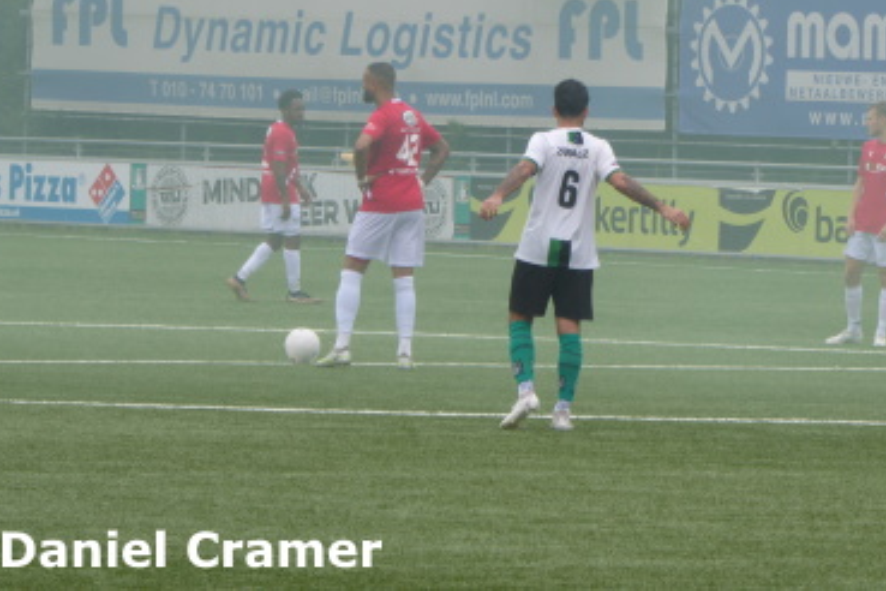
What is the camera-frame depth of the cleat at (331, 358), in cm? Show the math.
Edge pixels: (316, 361), (351, 358)
Physical size parallel to the image plane: about 21.8 cm
Apparent size = sqrt((351 - 316)^2 + (361 - 358)^2) = 35 px
Focal length: about 9970 px
Distance from the camera = focal length * physical size / apparent size = 9970 * 21.8 / 35 = 6209.9 cm
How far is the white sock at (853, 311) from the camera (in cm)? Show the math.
Edge pixels: (853, 286), (853, 332)
Physical size parallel to the image plane: about 33.8 cm
Apparent size = 332 - 286 = 46 px
Distance from the camera = focal length * physical size / apparent size = 9970 * 33.8 / 46 = 7325.8 cm
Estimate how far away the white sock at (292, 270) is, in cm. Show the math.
Edge pixels: (291, 249), (292, 292)
Physical size parallel to the image plane: about 35.9 cm
Apparent size = sqrt((292 - 291)^2 + (292 - 249)^2) = 43 px
Distance from the camera = focal length * physical size / apparent size = 9970 * 35.9 / 43 = 8323.8 cm
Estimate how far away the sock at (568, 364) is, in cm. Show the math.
Edge pixels: (570, 333), (569, 404)
Physical size parallel to the image plane: about 36.9 cm
Apparent size = sqrt((570 - 569)^2 + (404 - 333)^2) = 71 px
Distance from the camera = focal length * physical size / apparent size = 9970 * 36.9 / 71 = 5181.6 cm
